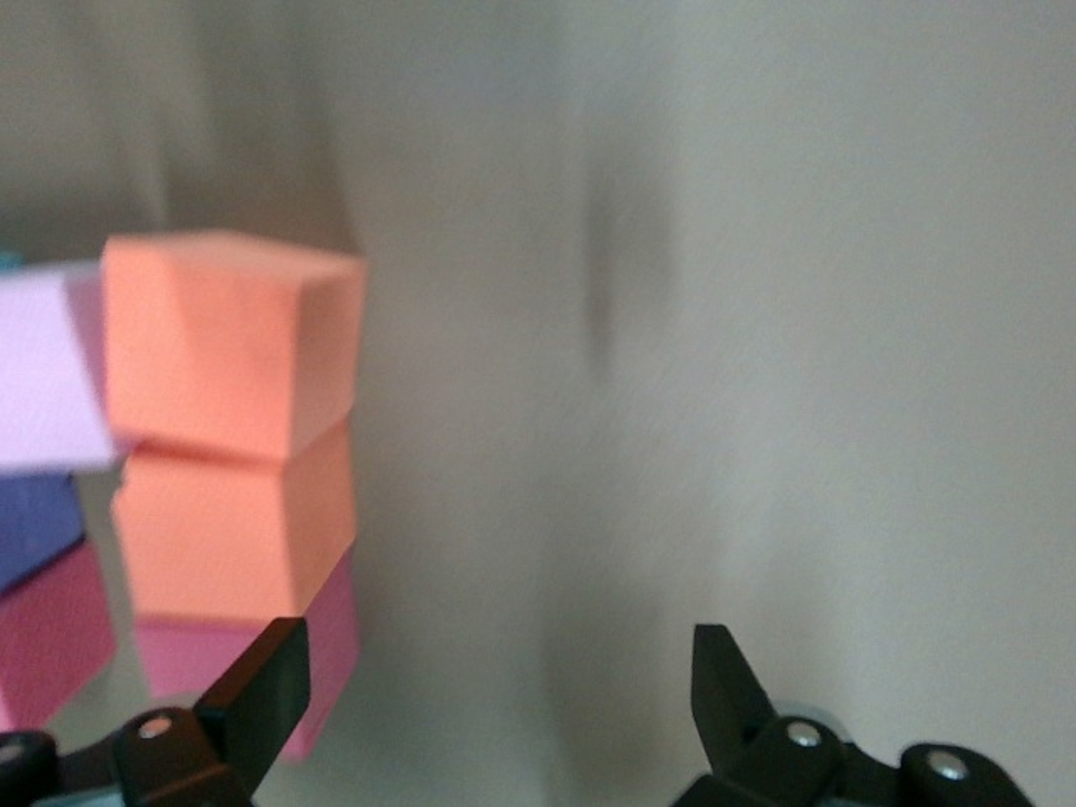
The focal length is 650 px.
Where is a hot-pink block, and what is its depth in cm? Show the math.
Location: (58, 643)
Opposite edges: (58, 559), (58, 710)
Span in the image = 710 - 559 = 151 px
Actual span ≈ 6.5 cm
Depth = focal length · actual span / span in the image = 650 · 6.5 / 151 = 28.0 cm
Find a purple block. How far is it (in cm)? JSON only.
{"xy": [54, 427], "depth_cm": 20.5}
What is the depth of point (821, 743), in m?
0.10
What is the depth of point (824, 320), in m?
0.24
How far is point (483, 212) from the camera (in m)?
0.24
